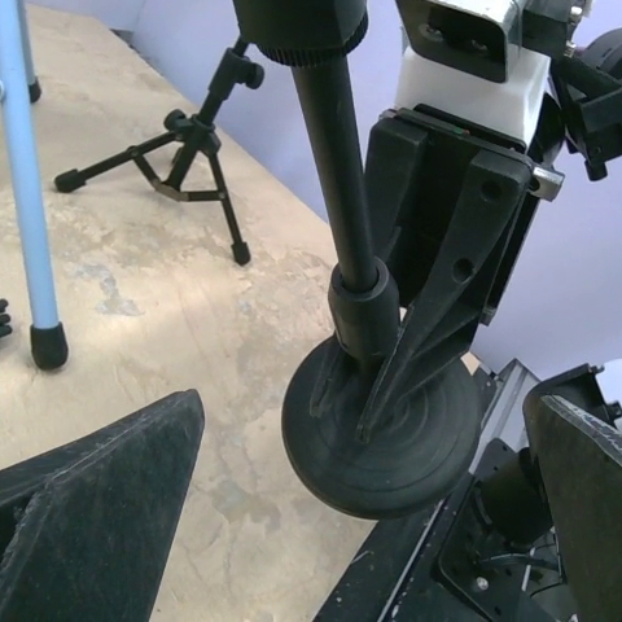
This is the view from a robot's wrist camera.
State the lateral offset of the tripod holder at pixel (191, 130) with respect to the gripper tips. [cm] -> 17.2cm to the left
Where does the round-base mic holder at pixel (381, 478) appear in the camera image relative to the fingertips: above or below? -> below
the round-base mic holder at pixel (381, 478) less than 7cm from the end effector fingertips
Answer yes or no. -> no
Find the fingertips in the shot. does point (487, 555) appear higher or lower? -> lower
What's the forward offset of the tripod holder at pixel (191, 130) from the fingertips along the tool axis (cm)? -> 36.5cm
